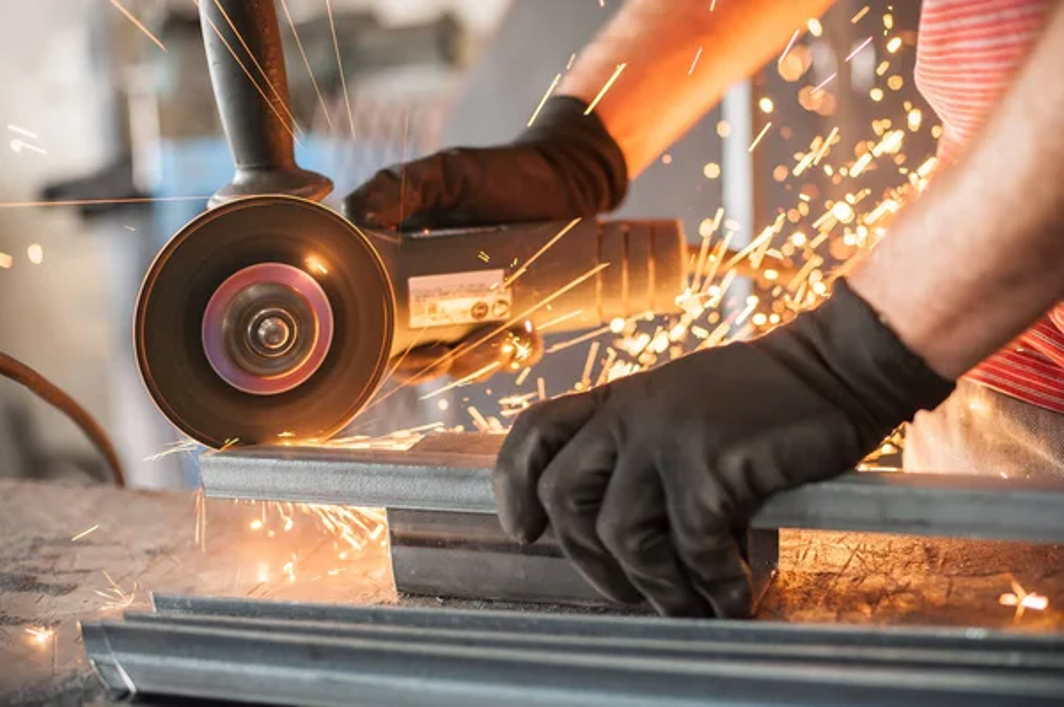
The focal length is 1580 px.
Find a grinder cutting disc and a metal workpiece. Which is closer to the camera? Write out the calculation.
Grinder cutting disc: pixel (265, 323), depth: about 74.7 cm
Metal workpiece: pixel (509, 562), depth: about 67.0 cm
Comparison: 67.0 < 74.7
Closer to the camera: metal workpiece
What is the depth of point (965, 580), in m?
0.658
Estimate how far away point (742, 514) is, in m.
0.607
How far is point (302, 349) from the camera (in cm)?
75.4
